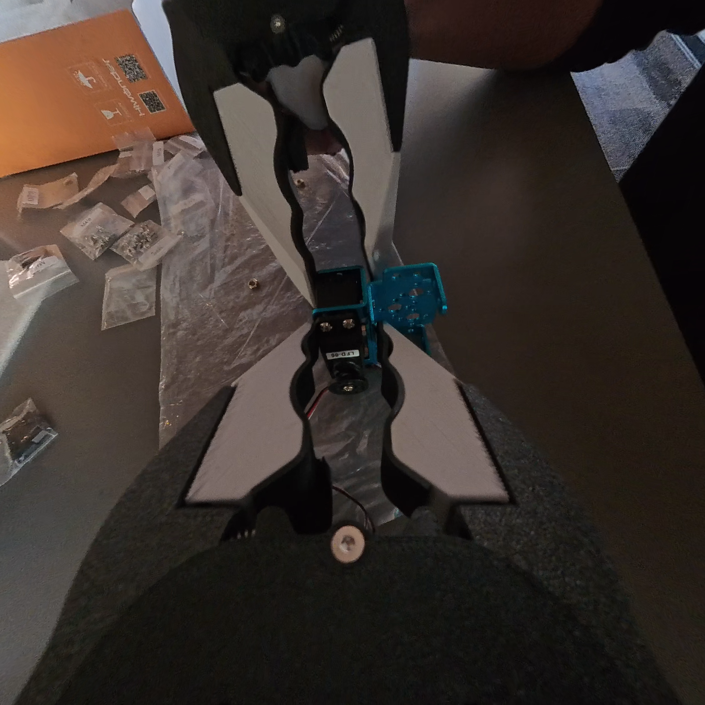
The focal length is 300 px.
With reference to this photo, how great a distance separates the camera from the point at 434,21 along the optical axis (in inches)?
8.76

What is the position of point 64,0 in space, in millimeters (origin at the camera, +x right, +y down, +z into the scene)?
(-297, -362, 305)

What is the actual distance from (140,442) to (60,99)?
1.048 ft

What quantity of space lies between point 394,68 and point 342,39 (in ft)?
0.08

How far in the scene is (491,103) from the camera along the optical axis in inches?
10.54

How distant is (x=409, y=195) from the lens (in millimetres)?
233

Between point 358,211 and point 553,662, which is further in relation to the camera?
point 358,211

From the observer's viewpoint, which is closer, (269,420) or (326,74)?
(269,420)

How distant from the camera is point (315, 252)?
0.723 feet

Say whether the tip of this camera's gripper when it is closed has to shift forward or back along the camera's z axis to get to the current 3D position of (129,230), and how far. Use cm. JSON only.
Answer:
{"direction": "forward", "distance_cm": 9.6}

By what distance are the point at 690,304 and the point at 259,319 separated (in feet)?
0.82

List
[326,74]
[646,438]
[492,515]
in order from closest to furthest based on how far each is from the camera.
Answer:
[492,515]
[326,74]
[646,438]

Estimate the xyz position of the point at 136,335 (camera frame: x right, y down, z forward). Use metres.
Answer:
(-0.152, -0.012, 0.208)

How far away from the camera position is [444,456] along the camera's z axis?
0.235 feet

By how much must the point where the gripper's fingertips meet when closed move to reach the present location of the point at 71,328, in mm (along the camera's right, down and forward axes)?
(-206, -3, 65)

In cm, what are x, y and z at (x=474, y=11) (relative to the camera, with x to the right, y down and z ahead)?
(9.1, -25.4, 22.1)

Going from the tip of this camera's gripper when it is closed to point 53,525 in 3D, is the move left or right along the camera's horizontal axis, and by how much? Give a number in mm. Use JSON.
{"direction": "left", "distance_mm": 164}

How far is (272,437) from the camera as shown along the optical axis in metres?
0.08

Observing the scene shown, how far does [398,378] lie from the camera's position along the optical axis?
98 mm

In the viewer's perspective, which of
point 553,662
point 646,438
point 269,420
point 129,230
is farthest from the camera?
point 129,230

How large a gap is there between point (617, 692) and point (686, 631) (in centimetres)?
14.5

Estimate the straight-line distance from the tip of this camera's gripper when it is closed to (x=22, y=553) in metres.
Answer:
0.21

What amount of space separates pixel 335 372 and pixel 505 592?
0.357 ft

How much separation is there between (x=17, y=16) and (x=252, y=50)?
1.363 feet

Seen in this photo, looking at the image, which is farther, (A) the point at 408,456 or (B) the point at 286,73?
(B) the point at 286,73

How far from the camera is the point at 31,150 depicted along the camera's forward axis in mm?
294

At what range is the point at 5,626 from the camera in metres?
0.15
